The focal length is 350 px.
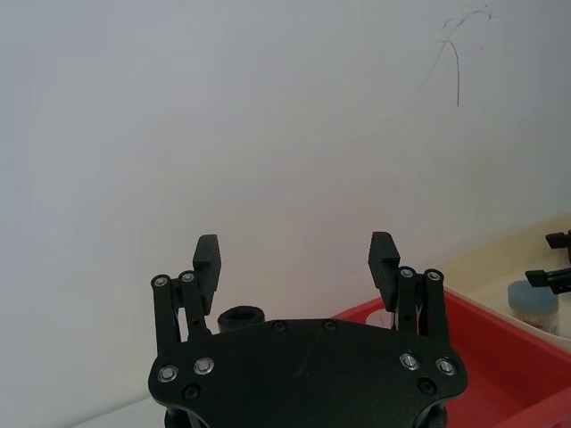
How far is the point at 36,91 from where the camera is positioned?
1.265 ft

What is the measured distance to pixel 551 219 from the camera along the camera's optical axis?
61.8 centimetres

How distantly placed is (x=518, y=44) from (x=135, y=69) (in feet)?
2.071

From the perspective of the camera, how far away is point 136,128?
1.408ft

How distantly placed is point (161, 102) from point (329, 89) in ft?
0.766

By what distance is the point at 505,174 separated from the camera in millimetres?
656

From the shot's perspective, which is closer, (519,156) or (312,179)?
(312,179)

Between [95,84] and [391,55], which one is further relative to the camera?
[391,55]

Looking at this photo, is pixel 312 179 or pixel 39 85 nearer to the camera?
pixel 39 85

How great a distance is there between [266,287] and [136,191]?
0.235m

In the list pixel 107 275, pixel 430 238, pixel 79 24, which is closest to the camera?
pixel 79 24

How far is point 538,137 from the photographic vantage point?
667 millimetres

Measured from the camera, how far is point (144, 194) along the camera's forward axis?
0.454 m

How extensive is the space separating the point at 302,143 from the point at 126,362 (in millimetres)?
395

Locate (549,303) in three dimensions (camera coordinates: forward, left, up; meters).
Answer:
(0.425, -0.323, -0.108)

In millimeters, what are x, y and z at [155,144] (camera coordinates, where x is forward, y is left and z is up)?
(441, 163, 90)

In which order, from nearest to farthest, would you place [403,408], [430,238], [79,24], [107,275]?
[403,408] < [79,24] < [107,275] < [430,238]

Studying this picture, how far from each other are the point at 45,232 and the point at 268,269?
0.297m

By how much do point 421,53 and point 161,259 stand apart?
1.636ft

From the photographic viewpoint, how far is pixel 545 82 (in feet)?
2.124

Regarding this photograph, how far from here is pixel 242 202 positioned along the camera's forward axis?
0.505 metres

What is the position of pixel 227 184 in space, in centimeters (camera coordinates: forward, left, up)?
(49.0, 7.9, 4.3)

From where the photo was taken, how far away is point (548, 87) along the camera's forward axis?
2.142ft
